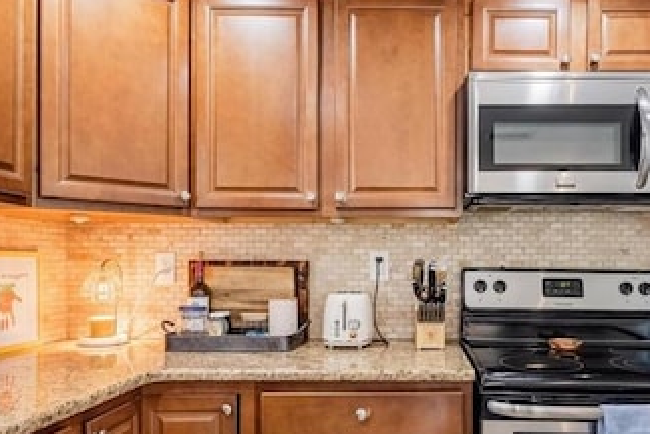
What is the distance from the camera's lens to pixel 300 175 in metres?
2.06

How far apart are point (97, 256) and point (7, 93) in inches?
34.9

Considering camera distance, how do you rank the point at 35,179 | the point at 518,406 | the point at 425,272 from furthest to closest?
the point at 425,272 → the point at 35,179 → the point at 518,406

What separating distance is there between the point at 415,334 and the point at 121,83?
1290 millimetres

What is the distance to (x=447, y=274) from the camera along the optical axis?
2.27 m

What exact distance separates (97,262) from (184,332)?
1.95 ft

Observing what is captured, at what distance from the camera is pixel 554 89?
186 centimetres

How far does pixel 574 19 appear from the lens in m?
1.95

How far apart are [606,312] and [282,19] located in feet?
5.32

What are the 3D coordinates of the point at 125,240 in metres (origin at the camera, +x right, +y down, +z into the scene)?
(-0.77, 0.11, 2.47)

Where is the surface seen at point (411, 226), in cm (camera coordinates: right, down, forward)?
(36, 4, 231)

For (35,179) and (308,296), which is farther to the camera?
(308,296)

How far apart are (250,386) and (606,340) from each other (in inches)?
53.2

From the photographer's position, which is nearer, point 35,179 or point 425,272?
point 35,179

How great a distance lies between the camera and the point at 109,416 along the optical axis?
1538mm

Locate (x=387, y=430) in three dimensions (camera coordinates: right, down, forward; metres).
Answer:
(0.18, 0.62, 1.61)

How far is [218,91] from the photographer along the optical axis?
2.11 metres

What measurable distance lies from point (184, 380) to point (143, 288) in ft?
2.71

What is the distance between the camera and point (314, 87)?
2.06m

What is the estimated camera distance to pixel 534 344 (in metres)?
2.11

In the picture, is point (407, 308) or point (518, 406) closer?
point (518, 406)

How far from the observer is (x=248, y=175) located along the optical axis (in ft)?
6.84

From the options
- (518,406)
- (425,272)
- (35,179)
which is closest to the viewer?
(518,406)
